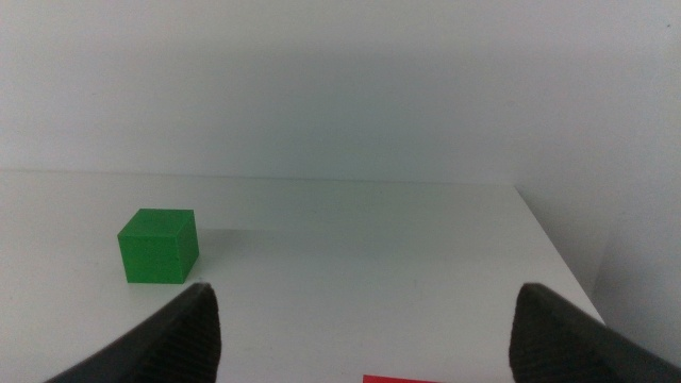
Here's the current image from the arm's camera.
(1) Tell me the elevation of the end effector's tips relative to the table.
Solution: 7.2 in
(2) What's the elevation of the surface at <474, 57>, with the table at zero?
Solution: 6.6 in
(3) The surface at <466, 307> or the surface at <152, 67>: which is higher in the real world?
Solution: the surface at <152, 67>
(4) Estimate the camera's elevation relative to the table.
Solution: 10.4 in
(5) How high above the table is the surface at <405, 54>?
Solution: 6.6 in
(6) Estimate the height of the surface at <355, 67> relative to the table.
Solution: 6.0 in
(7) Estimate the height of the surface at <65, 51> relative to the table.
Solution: 6.4 in
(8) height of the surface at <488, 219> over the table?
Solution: 0.0 in
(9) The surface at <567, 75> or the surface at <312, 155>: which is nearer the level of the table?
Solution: the surface at <312, 155>
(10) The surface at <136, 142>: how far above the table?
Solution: 2.0 in
